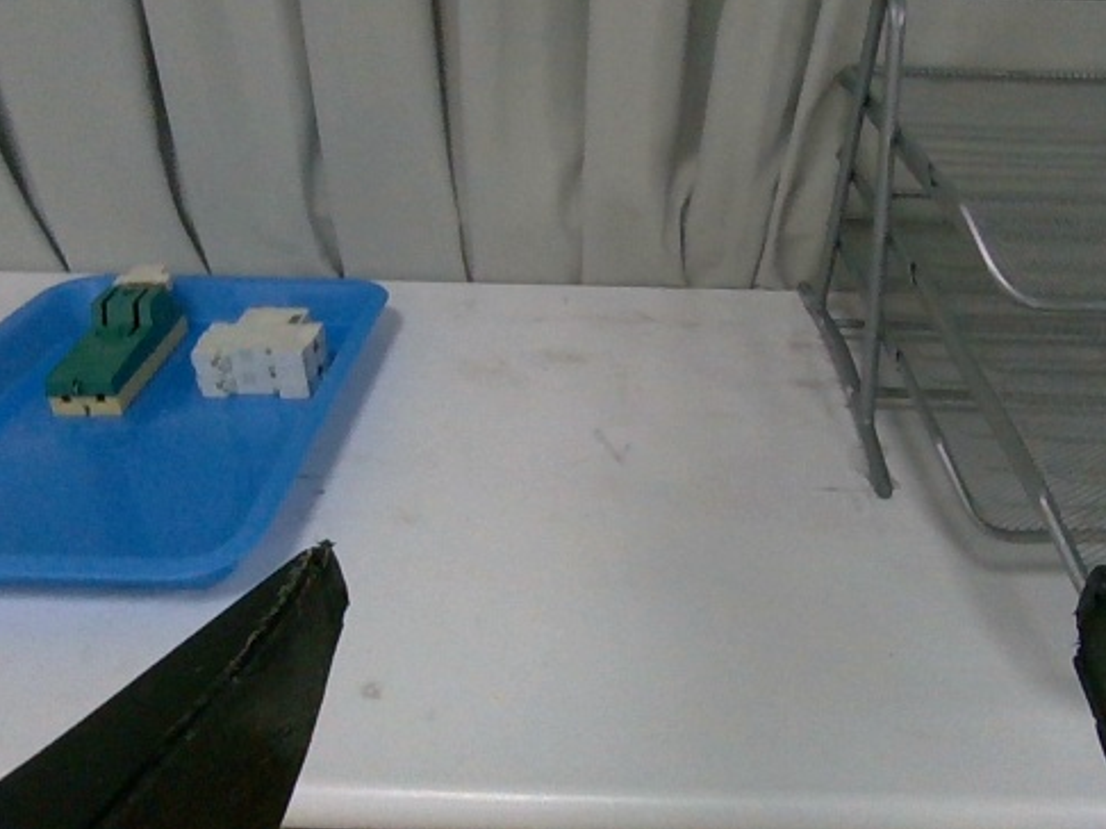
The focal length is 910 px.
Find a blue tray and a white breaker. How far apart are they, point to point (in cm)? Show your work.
Blue tray: pixel (105, 433), depth ≈ 57.1 cm
White breaker: pixel (258, 354), depth ≈ 59.6 cm
Offset across the image ≈ 10.2 cm
Depth offset = 59.6 − 57.1 = 2.5 cm
Total distance = √(offset across the image² + depth offset²) = √(10.2² + 2.5²) = 10.5 cm
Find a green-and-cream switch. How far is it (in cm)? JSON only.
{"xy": [114, 342], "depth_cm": 61.5}
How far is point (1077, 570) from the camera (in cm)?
33.3
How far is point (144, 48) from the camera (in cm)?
65.3
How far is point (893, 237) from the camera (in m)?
0.55
